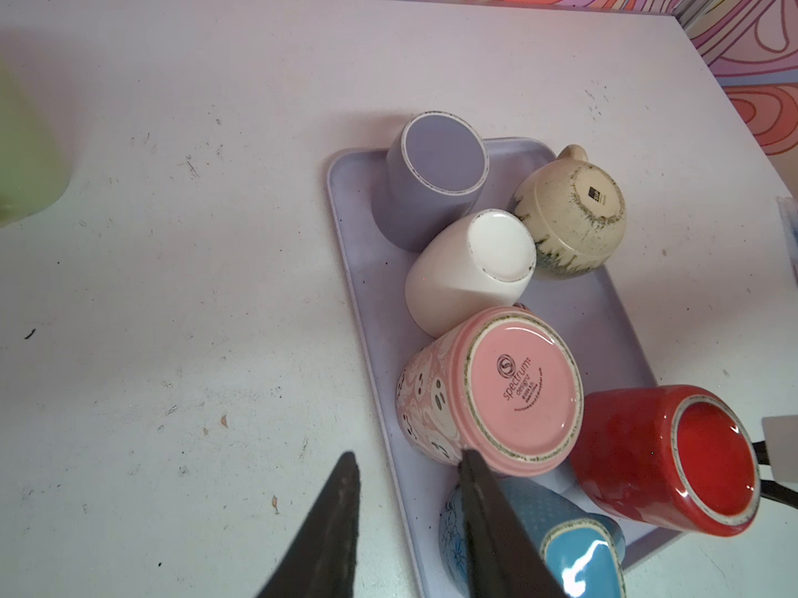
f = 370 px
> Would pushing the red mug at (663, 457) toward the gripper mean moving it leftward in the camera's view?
yes
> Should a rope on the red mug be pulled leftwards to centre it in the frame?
yes
